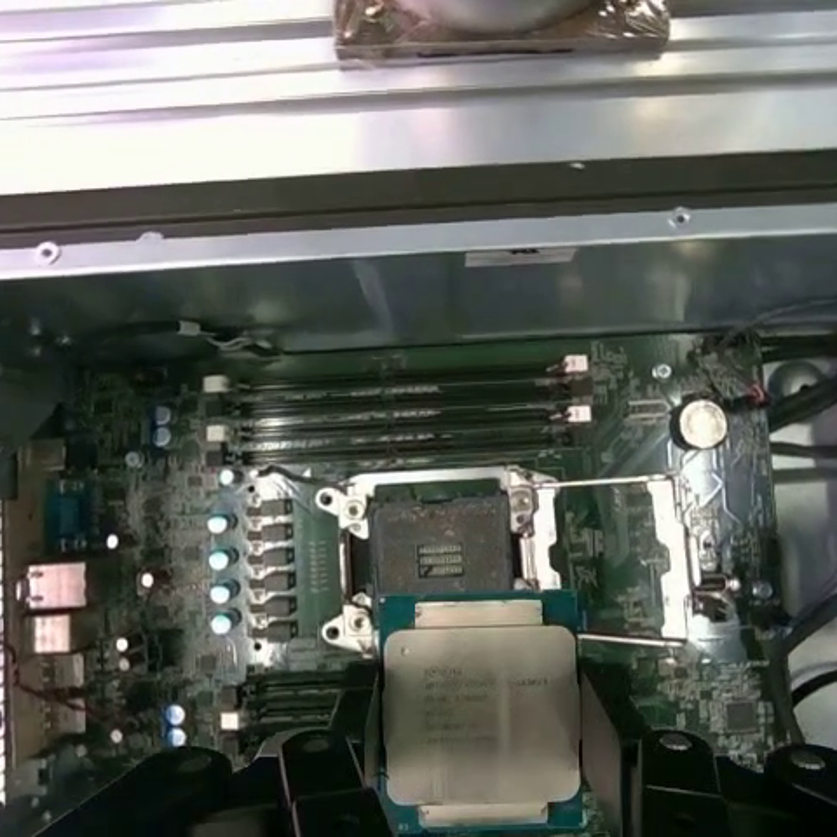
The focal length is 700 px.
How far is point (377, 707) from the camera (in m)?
0.14
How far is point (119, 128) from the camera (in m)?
0.33
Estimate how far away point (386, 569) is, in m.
0.29
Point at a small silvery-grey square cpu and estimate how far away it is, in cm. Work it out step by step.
Location: (480, 701)
Endpoints: (478, 629), (482, 803)
Apparent span = sqrt((482 - 478)^2 + (803 - 629)^2) = 174 px
True span ≈ 3.8 cm
Distance from the camera = focal length * true span / apparent span = 700 * 3.8 / 174 = 15.3 cm
